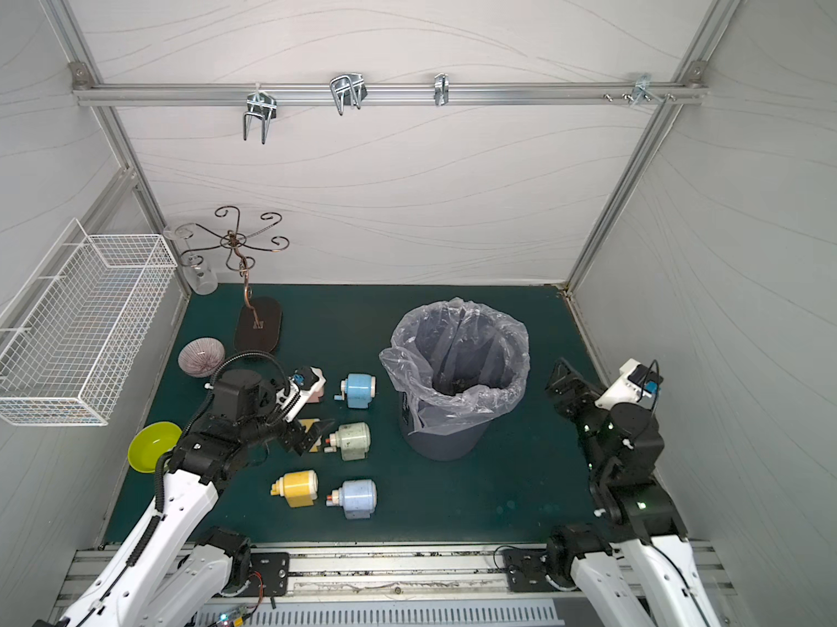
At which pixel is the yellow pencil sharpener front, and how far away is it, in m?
(300, 489), 0.781 m
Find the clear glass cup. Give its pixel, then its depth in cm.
(201, 278), 101.9 cm
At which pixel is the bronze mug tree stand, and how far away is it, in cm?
(258, 323), 111.4 cm
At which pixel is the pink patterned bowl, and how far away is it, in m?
(199, 352), 1.043 m
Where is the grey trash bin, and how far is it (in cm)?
(452, 445), 89.8 cm
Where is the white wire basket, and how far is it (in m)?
(63, 354), 0.694 m
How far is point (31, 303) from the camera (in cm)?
65.6
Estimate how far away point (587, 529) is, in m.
0.681
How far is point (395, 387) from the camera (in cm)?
73.7
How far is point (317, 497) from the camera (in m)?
0.802
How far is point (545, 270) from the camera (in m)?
1.240
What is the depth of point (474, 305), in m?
0.810
